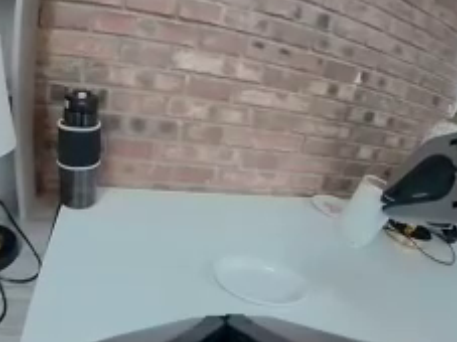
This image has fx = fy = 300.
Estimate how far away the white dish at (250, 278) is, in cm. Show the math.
Actual size ≈ 16.9 cm
Edges: (214, 270), (304, 293)
Size in pixels = sqrt((304 - 214)^2 + (293 - 270)^2) = 93 px
Distance = focal length * actual size / size in pixels = 300 * 16.9 / 93 = 54.5 cm
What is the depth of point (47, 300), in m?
0.397
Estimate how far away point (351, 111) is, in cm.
88.5
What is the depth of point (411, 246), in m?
0.775
